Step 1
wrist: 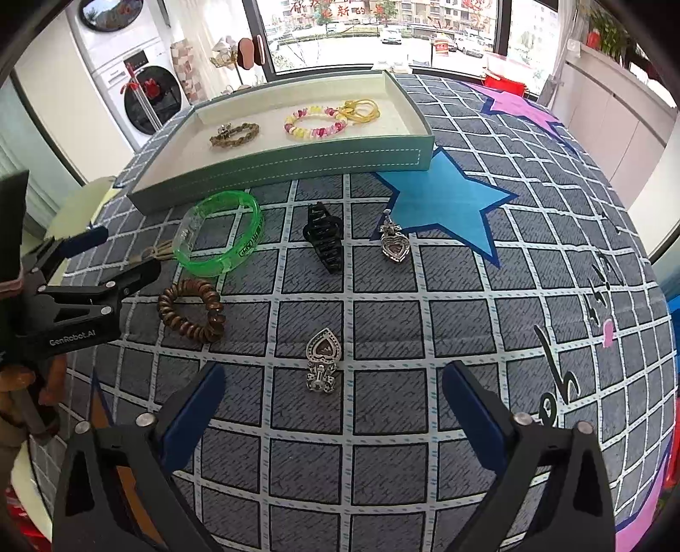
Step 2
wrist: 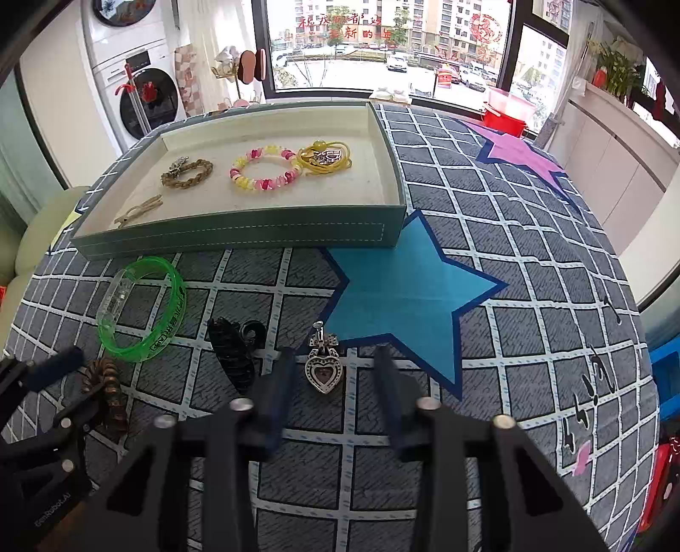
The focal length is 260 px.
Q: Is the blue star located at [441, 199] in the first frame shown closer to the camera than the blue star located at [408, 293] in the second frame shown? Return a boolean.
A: False
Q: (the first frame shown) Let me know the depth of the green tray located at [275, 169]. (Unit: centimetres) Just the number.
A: 19.0
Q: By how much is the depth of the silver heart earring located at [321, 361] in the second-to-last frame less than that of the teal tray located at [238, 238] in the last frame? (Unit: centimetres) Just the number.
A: 2.8
